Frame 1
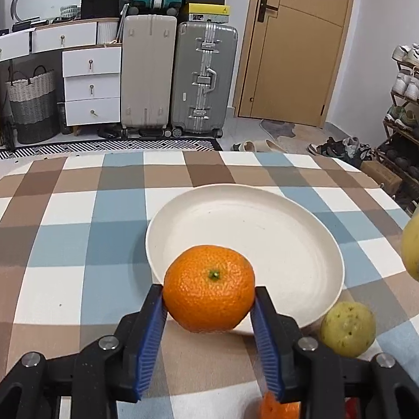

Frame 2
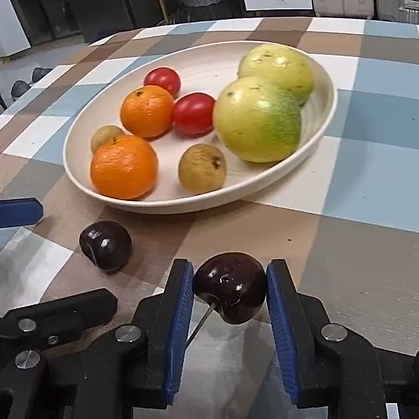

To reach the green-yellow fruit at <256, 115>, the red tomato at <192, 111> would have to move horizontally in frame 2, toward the right.
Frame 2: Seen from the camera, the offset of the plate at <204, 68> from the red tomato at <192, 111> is 0.2 centimeters to the right, 6.0 centimeters up and 8.0 centimeters forward.
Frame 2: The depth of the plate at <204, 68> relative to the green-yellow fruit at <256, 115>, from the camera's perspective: farther.
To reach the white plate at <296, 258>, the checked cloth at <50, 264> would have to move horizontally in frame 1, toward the right.
